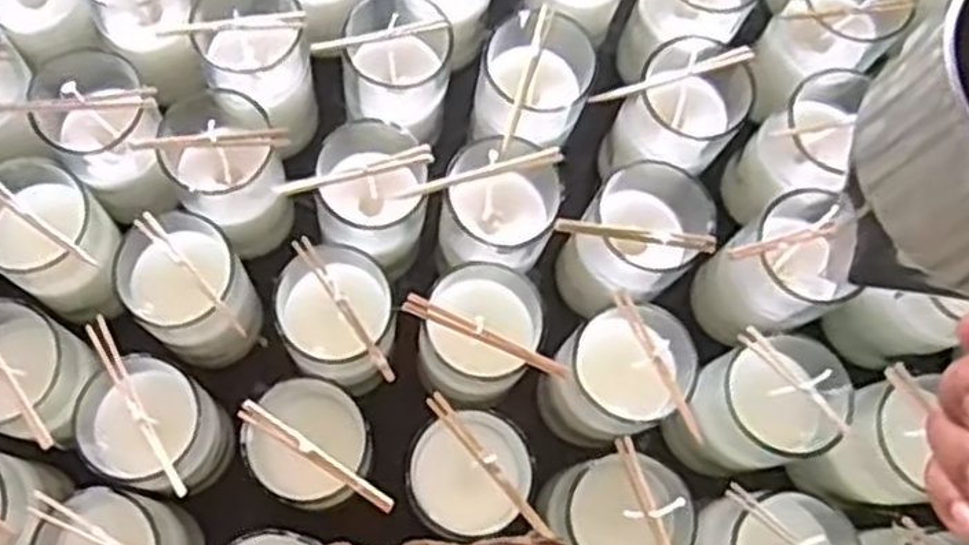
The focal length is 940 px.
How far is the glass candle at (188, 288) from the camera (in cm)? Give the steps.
Opposite edges: (188, 213), (189, 363)
Actual size ≈ 9.1 cm
Size in pixels = √((189 - 188)² + (363 - 213)²) = 150 px
Depth = focal length · actual size / size in pixels = 940 · 9.1 / 150 = 57.0 cm
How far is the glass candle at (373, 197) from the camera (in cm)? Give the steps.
Opposite edges: (391, 125), (391, 277)
Actual size ≈ 9.4 cm
Size in pixels = 277 - 125 = 152 px
Depth = focal length · actual size / size in pixels = 940 · 9.4 / 152 = 58.1 cm
